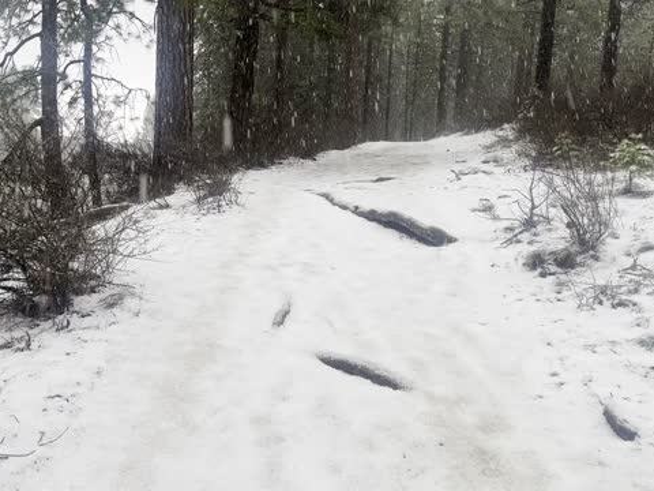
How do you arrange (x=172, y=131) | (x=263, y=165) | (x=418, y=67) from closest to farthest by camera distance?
(x=172, y=131) < (x=263, y=165) < (x=418, y=67)

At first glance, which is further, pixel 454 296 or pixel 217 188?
pixel 217 188

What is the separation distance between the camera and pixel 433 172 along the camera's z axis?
9.58 metres

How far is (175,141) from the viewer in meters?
9.62

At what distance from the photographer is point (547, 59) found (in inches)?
549

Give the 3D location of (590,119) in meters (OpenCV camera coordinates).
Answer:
(3.81, -1.82, 8.82)

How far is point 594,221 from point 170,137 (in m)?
6.91

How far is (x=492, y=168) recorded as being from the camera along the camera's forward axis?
353 inches

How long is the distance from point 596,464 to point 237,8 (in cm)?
1123

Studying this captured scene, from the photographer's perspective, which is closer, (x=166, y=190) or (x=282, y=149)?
(x=166, y=190)

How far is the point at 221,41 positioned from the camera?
54.9 ft

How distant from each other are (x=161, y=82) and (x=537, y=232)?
266 inches

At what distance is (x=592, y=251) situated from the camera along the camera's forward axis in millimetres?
4826

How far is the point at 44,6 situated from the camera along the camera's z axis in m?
9.43

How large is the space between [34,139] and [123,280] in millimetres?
1236

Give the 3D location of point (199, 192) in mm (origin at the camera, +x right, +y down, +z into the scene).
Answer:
(-1670, -687, 7873)

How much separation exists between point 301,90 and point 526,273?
45.3ft

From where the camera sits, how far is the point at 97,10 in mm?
10621

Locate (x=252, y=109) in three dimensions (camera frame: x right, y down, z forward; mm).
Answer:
(-1581, -2877, 12790)

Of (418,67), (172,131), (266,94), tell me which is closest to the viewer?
(172,131)

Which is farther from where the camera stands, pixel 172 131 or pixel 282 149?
pixel 282 149

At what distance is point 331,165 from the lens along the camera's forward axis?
38.7 feet

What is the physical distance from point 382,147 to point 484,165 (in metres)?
5.56
